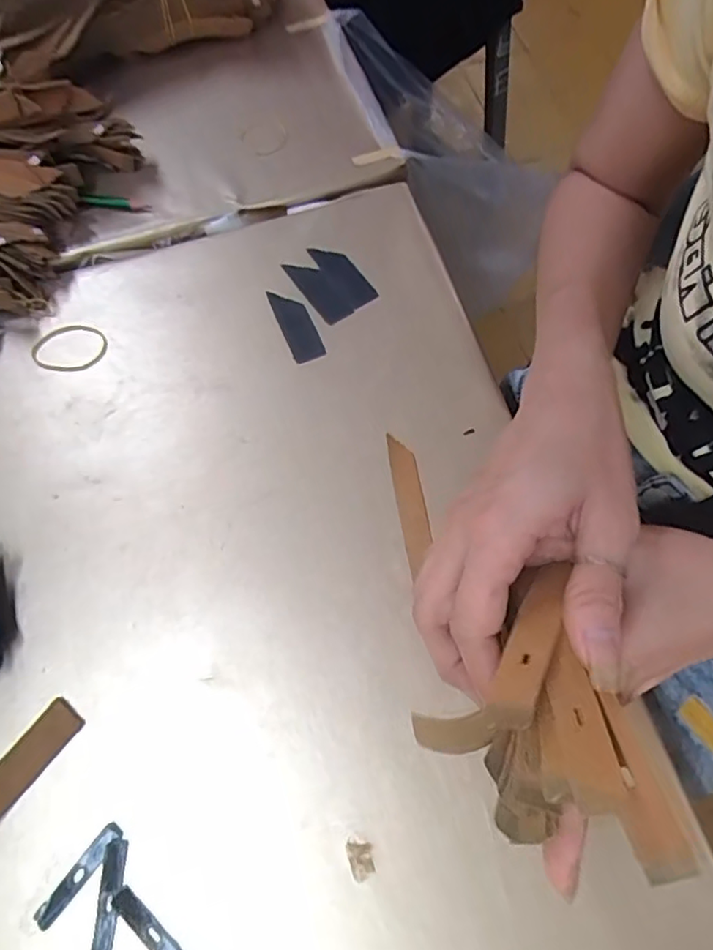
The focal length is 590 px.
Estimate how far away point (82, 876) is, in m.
0.30
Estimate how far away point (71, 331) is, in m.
0.42
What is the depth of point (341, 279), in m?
0.44
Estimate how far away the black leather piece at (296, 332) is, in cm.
42.9
